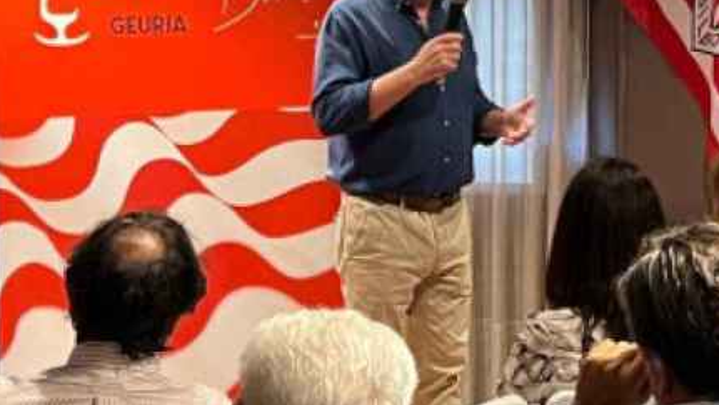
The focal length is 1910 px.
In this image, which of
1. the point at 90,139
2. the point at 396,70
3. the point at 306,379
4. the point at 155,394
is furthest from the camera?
the point at 90,139

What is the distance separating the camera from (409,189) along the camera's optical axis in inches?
190

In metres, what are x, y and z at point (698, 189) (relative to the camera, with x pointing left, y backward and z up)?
(-1.03, -5.78, 0.04)

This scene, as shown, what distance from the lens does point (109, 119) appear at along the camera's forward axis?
18.0 ft

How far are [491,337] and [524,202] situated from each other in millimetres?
454

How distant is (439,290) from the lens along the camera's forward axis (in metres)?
4.94

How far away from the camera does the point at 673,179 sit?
581cm

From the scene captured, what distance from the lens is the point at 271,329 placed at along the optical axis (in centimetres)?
212

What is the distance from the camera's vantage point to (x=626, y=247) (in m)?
3.34

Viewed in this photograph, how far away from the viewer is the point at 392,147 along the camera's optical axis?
189 inches

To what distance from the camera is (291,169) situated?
581 centimetres

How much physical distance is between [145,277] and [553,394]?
0.75m

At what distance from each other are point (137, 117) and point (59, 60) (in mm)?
289

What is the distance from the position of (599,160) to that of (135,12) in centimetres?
233

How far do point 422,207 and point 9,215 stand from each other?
4.06 feet

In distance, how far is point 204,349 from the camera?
5.76 meters

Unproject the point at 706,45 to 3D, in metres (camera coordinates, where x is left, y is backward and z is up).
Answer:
(-1.00, -5.44, 0.45)

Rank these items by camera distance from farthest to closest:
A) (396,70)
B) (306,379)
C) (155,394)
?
(396,70)
(155,394)
(306,379)

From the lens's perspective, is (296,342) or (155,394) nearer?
(296,342)

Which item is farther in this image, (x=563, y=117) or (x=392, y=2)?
(x=563, y=117)

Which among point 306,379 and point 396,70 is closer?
point 306,379

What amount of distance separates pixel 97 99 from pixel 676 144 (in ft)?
5.72

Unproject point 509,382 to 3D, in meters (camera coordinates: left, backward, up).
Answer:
(-0.26, -3.32, -0.31)
